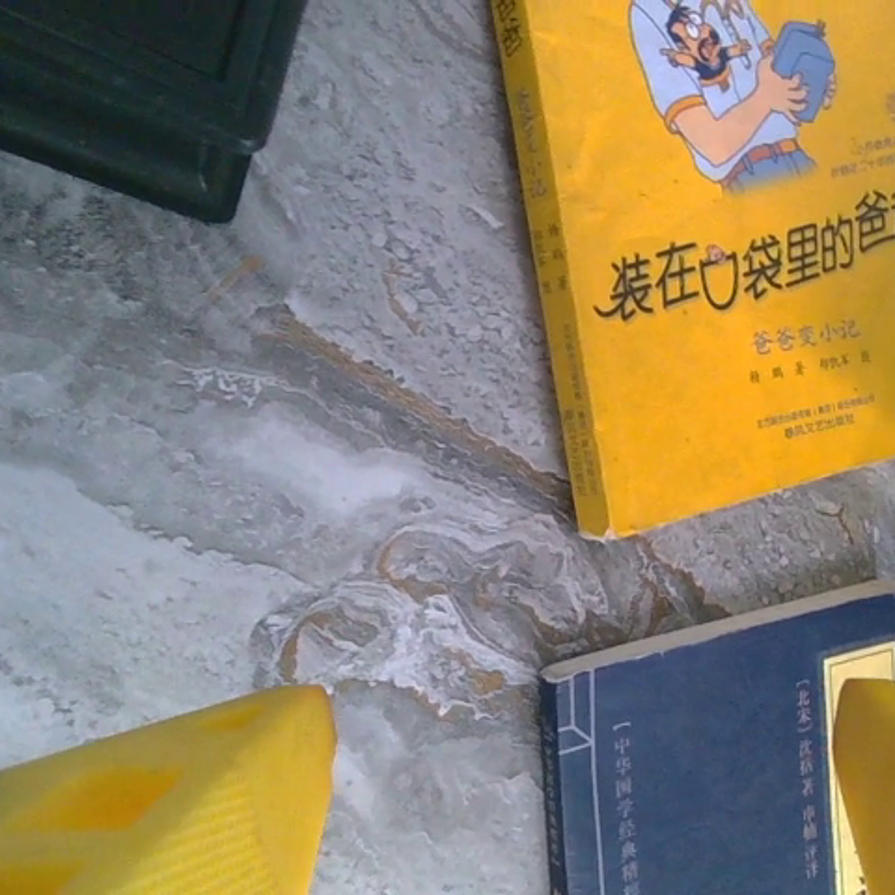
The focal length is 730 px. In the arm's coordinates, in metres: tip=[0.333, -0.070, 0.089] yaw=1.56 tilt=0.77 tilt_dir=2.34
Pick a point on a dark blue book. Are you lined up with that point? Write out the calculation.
Dark blue book: pixel (731, 767)
Spot straight below the gripper: (377, 630)
Gap right in the image: about 0.089 m
Gap up in the image: about -0.042 m
Image right, in the arm's axes = (cos(yaw), sin(yaw)) = (cos(1.56), sin(1.56)) = (0.011, 1.000)
Image up, in the arm's axes = (-sin(yaw), cos(yaw)) = (-1.000, 0.011)
Move = gap right * image right + gap up * image up = 0.089 * (0.011, 1.000) + (-0.042) * (-1.000, 0.011) = (0.043, 0.089) m
New position = tip + move = (0.333, -0.070) + (0.043, 0.089) = (0.376, 0.019) m
Distance to move = sqrt(0.043^2 + 0.089^2) = 0.099 m
Lined up (within 0.02 m)? 0.099 >= 0.02, so no
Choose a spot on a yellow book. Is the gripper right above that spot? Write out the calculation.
Yellow book: pixel (748, 280)
Spot straight below the gripper: (377, 630)
Gap right in the image: about 0.089 m
Gap up in the image: about 0.083 m
Image right, in the arm's axes = (cos(yaw), sin(yaw)) = (cos(1.56), sin(1.56)) = (0.011, 1.000)
Image up, in the arm's axes = (-sin(yaw), cos(yaw)) = (-1.000, 0.011)
Move = gap right * image right + gap up * image up = 0.089 * (0.011, 1.000) + 0.083 * (-1.000, 0.011) = (-0.082, 0.090) m
New position = tip + move = (0.333, -0.070) + (-0.082, 0.090) = (0.251, 0.020) m
Distance to move = sqrt((-0.082)^2 + 0.090^2) = 0.122 m
Lined up (within 0.02 m)? 0.122 >= 0.02, so no
